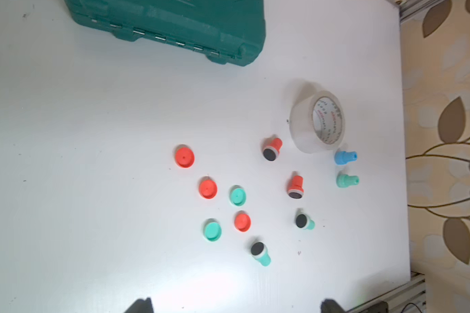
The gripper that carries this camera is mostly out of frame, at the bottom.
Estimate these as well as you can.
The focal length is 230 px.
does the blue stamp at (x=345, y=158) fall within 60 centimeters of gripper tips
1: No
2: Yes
2

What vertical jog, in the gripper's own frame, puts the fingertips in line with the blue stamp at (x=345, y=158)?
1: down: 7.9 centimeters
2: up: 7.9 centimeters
1

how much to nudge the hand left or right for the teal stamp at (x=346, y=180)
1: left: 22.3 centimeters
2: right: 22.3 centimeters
2

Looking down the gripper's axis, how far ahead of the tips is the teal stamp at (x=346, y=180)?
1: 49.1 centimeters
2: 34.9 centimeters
2

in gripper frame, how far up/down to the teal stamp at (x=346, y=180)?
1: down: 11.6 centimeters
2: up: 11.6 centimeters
1

